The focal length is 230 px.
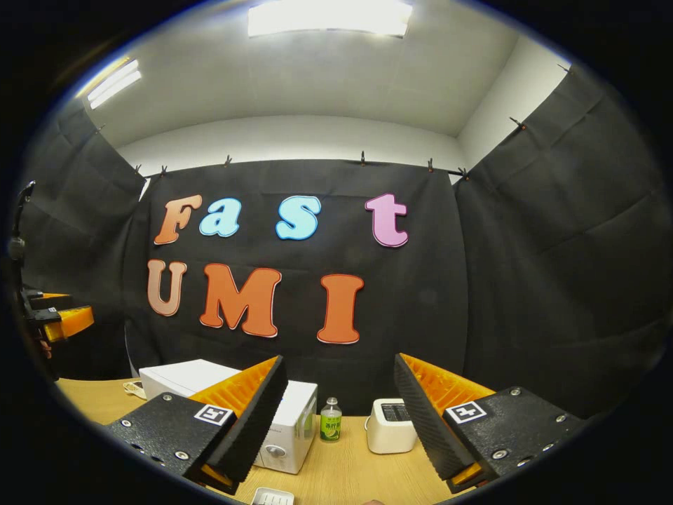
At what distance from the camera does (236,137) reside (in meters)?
1.528

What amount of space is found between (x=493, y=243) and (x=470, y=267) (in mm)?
163

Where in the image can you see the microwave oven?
(295,428)

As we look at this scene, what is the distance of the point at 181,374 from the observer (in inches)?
15.55

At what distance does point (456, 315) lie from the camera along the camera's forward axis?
77.2cm

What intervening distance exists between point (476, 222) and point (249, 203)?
3.325 feet

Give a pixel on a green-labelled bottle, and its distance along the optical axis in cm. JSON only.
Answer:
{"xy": [329, 421], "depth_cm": 46.7}

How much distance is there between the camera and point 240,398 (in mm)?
86

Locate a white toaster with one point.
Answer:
(390, 423)

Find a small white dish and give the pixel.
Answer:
(273, 497)

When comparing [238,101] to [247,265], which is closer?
[247,265]

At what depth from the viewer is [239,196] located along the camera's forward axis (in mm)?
928

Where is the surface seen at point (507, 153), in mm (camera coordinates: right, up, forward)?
(723, 487, 645)

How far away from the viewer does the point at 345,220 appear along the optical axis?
0.910 m

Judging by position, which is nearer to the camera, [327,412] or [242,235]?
[327,412]

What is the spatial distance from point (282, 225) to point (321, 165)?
39.0 cm

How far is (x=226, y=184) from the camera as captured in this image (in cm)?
94.6

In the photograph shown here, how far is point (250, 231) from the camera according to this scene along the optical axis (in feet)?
2.901

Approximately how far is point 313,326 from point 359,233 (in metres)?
0.450

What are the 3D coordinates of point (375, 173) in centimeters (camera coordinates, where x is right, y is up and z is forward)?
(18.4, 42.7, 99.6)

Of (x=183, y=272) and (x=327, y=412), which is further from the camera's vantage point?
(x=183, y=272)
